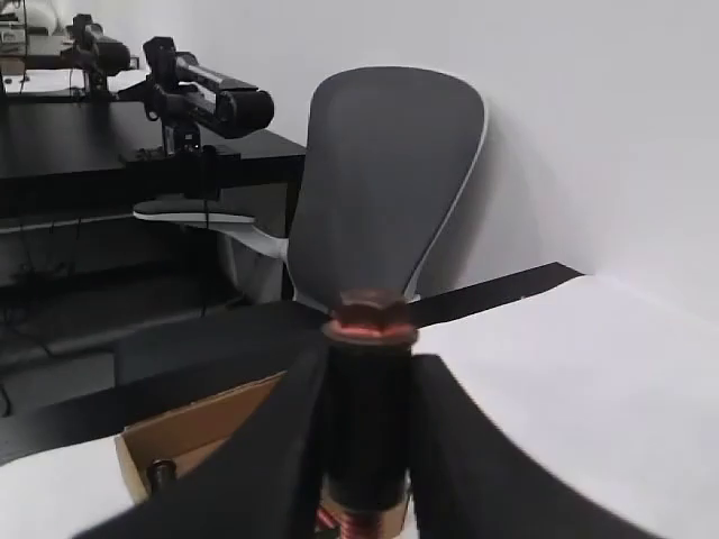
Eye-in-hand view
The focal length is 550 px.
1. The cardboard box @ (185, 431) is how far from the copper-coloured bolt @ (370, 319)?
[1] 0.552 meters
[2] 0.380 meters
2
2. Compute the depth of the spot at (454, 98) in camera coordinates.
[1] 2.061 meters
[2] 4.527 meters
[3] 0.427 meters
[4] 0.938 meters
4
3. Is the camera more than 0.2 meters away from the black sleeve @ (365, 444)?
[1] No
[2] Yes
1
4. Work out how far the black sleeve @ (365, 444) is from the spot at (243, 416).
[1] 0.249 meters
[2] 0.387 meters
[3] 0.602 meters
2
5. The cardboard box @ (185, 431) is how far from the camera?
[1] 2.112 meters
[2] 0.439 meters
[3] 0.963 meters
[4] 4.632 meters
2
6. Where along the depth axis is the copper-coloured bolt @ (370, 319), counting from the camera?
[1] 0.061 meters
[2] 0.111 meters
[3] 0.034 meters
2
